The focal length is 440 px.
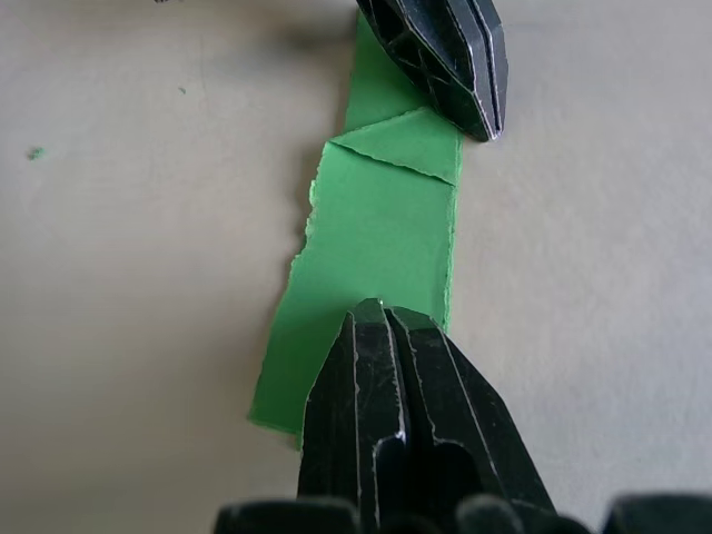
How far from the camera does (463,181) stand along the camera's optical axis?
12.2 centimetres

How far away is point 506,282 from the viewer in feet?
0.369

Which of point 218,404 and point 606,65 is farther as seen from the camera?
point 606,65

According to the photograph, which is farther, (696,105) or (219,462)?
(696,105)

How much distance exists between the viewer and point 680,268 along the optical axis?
117 millimetres

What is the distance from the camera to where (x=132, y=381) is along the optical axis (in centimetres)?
9.2

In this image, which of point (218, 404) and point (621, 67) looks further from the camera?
point (621, 67)

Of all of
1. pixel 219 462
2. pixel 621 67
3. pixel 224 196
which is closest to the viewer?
pixel 219 462

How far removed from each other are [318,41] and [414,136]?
0.042 m

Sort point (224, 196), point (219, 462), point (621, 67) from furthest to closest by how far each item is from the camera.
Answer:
point (621, 67) > point (224, 196) > point (219, 462)

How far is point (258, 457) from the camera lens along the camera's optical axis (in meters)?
0.088

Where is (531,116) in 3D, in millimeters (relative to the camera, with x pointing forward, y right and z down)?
(130, 53, -45)

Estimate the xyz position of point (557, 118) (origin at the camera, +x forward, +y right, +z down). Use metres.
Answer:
(0.130, 0.061, -0.044)

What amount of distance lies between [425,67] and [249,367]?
0.093 m

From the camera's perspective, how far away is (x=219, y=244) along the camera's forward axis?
4.19 inches

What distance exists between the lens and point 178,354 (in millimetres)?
95

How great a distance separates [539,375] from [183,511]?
83 mm

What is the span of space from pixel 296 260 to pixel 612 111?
107mm

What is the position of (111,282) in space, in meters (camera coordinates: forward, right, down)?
(0.101, -0.057, 0.004)

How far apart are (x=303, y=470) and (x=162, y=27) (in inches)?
5.24

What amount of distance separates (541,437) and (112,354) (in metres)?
0.097

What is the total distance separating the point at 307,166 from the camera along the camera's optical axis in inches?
4.49

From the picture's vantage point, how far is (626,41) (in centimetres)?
14.0
